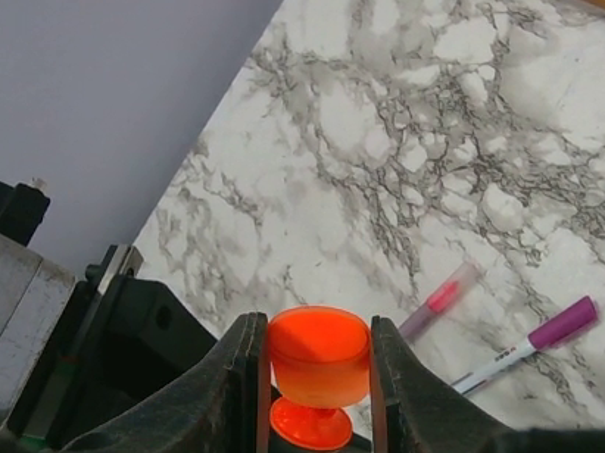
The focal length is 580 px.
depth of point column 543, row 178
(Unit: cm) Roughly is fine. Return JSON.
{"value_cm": 36}
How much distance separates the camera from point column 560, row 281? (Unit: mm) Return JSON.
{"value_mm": 334}
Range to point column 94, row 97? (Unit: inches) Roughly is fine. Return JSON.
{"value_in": 25}
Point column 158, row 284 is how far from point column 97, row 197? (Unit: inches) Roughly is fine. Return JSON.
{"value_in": 22}
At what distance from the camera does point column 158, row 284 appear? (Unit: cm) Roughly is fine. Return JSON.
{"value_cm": 19}
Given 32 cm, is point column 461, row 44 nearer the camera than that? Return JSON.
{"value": false}
